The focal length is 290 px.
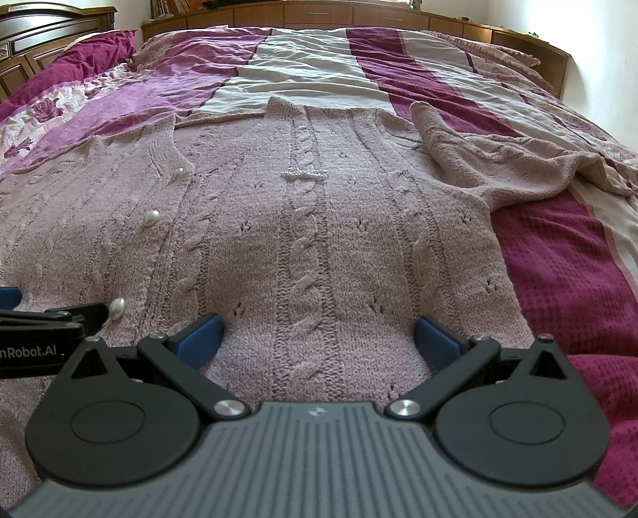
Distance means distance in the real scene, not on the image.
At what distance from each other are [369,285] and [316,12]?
7.958 feet

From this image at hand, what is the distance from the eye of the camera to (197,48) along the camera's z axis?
0.77 meters

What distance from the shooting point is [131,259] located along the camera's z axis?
15.7 cm

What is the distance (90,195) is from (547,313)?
373mm

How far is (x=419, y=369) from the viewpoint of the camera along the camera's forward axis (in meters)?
0.12

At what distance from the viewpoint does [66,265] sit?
155mm

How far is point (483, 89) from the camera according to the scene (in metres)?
0.55

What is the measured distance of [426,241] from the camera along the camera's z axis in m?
0.17

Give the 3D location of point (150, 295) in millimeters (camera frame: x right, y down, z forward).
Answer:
(-91, 26, 141)

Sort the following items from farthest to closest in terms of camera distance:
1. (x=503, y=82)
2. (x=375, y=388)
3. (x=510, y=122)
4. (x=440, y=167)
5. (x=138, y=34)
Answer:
(x=138, y=34) → (x=503, y=82) → (x=510, y=122) → (x=440, y=167) → (x=375, y=388)

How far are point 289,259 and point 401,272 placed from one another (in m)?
0.06

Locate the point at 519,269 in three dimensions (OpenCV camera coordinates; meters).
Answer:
(0.127, 0.013, 0.156)

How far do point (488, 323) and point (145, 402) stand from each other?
14.6 cm

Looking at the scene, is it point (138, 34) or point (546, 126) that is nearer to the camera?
point (546, 126)

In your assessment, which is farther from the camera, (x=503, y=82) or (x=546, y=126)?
(x=503, y=82)

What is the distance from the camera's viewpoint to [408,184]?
208mm

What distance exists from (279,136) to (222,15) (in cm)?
230.5

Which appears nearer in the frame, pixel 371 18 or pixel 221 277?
pixel 221 277

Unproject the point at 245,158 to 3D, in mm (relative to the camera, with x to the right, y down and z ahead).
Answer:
(-65, -80, 253)

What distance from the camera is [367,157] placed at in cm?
24.8

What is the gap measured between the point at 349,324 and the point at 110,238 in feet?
0.55

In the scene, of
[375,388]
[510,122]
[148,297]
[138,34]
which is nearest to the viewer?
[375,388]

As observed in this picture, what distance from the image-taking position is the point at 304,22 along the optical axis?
178.9 cm
